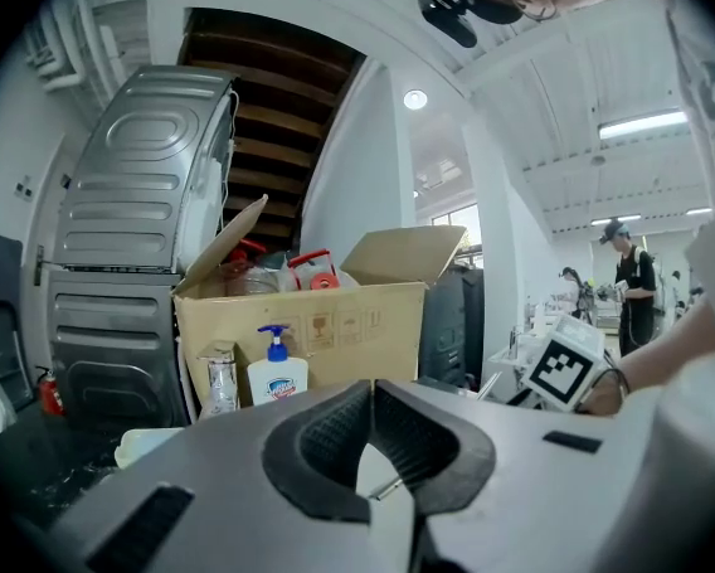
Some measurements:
Input: Would you say the spot at [486, 175] lies more than 200cm from where the camera is? (Y/N)
Output: N
Input: What's the as-the-crow-flies distance from the spot at [360, 266] to the spot at [205, 307]? Reply in plain English.
Output: The distance from the spot at [360, 266] to the spot at [205, 307] is 60.3cm.
Input: I want to know how far the spot at [337, 261] is from the camera. Reply in plain English.
Output: Looking through the camera, the spot at [337, 261] is about 131.4cm away.
Input: distance from camera to the spot at [360, 266]? Reply in plain English.
Output: Along the camera's viewing axis, the spot at [360, 266] is 79.2cm out.
Input: Could you tell me how far apart the spot at [517, 266] and the spot at [337, 261] really are? Reply in plain English.
Output: In the real scene, the spot at [517, 266] and the spot at [337, 261] are separated by 122.7cm, point to point.
Input: Looking at this photo, what's the depth of the spot at [517, 266]? Reply in plain English.
Output: The z-distance from the camera to the spot at [517, 266] is 100.8cm.
Input: Check whether the spot at [205, 307] lies at a greater depth than the spot at [494, 213]. (Y/N)
Output: N
Input: Tell me the distance from the camera to the spot at [348, 110]. Reply in plain English.
Output: The distance from the camera to the spot at [348, 110] is 132.7cm.
